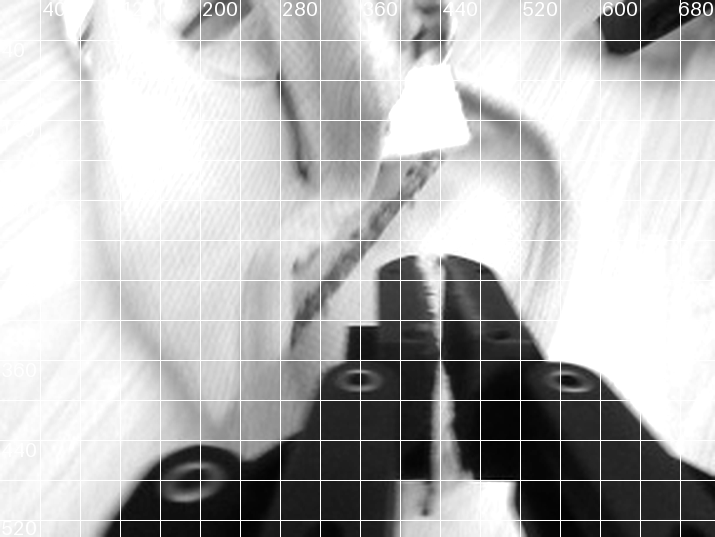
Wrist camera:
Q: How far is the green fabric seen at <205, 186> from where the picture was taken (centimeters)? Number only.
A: 15.4
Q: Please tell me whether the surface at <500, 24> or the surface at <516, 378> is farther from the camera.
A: surface at <500, 24>
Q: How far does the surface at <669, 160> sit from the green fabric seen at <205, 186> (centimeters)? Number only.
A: 17.6
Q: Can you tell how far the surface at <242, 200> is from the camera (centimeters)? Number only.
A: 15.5
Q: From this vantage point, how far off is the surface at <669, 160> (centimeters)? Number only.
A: 19.6
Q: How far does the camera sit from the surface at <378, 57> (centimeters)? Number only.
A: 11.5
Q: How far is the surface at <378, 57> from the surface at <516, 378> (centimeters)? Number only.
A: 7.8
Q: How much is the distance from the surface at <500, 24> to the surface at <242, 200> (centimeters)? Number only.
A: 14.8
